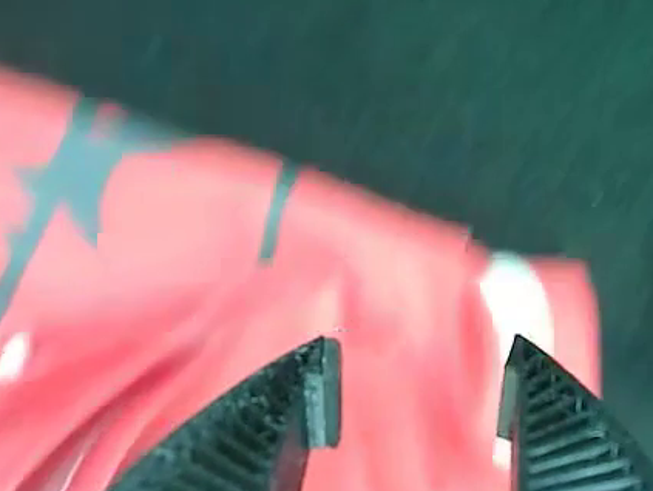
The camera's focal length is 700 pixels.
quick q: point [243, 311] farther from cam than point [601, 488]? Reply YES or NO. YES
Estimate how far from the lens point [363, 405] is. Roughly 0.178 meters from the viewpoint.
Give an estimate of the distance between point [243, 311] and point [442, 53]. Straight line: 0.082 meters.
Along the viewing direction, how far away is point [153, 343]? Somewhere near 0.177 meters.
